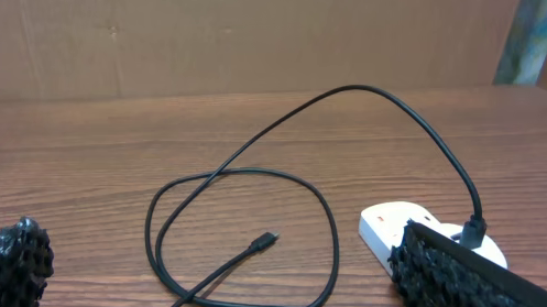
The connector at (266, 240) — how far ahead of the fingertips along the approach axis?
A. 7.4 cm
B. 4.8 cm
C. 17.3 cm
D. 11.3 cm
C. 17.3 cm

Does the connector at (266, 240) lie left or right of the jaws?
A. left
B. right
B. right

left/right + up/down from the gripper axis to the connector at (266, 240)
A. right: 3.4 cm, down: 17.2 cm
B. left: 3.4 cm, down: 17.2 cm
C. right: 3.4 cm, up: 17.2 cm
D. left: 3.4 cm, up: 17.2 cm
A. right: 3.4 cm, down: 17.2 cm

